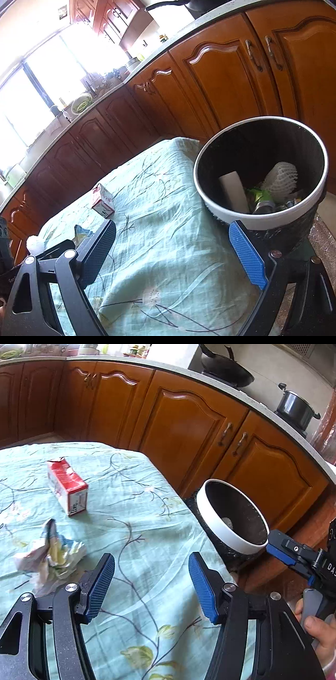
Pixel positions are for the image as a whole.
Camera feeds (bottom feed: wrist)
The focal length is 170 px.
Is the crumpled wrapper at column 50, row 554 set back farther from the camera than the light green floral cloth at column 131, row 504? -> No.
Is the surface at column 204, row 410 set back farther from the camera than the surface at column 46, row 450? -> Yes.
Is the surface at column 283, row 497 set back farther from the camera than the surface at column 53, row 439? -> No.
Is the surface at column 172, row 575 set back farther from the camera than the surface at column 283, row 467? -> No.
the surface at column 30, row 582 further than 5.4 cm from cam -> Yes.
